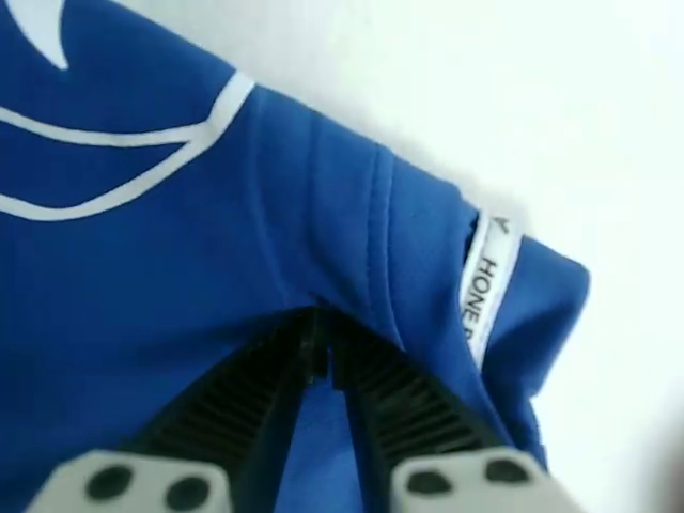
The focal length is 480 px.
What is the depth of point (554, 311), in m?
0.125
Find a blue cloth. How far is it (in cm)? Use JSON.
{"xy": [129, 296], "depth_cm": 12.0}
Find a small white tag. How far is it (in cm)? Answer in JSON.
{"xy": [493, 257], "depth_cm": 12.2}
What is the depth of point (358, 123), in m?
0.122
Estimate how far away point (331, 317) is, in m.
0.123
